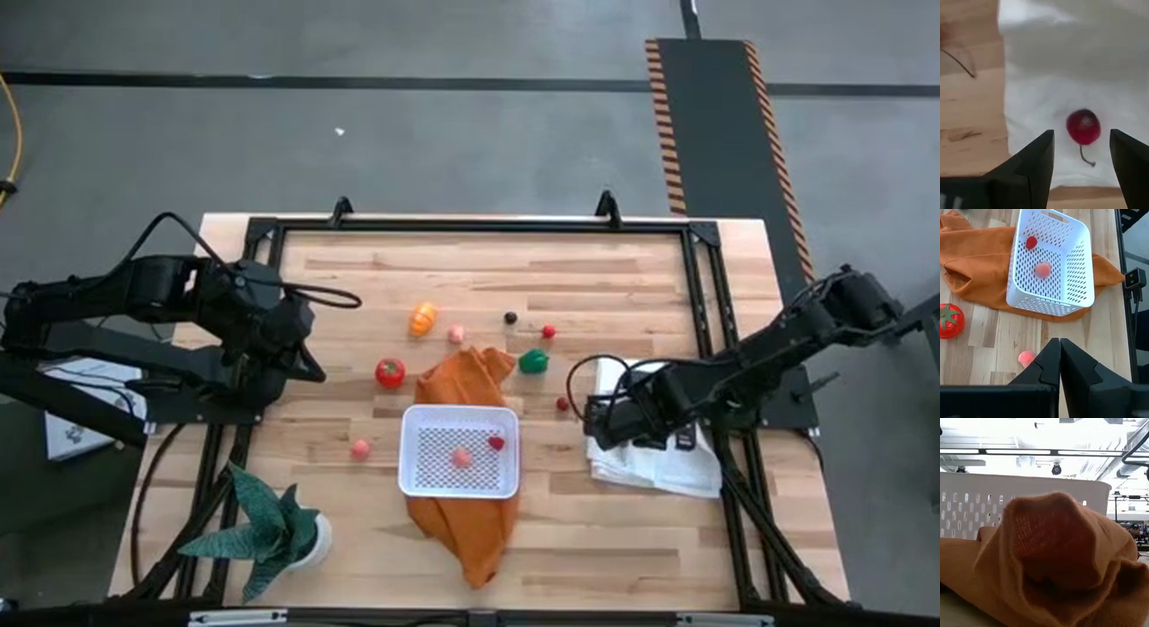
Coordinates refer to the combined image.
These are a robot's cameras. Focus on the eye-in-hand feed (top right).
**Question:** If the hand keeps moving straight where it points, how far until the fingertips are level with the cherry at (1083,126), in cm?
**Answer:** 1.4 cm

